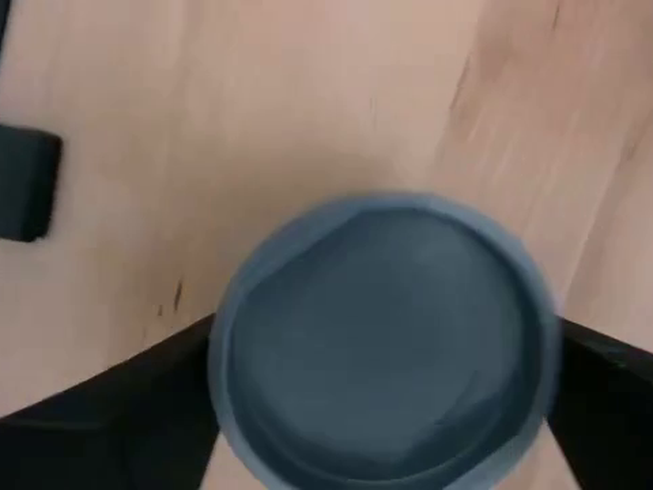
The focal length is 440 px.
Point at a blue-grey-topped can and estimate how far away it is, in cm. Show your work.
Location: (388, 338)
Edges: (211, 341), (559, 341)
Size in pixels = 559 - 211 = 348 px
Actual size ≈ 6.6 cm
Distance from the camera = focal length * actual size / size in pixels = 440 * 6.6 / 348 = 8.3 cm
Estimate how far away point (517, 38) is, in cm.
10.6
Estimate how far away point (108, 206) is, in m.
0.104
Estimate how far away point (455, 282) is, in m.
0.086
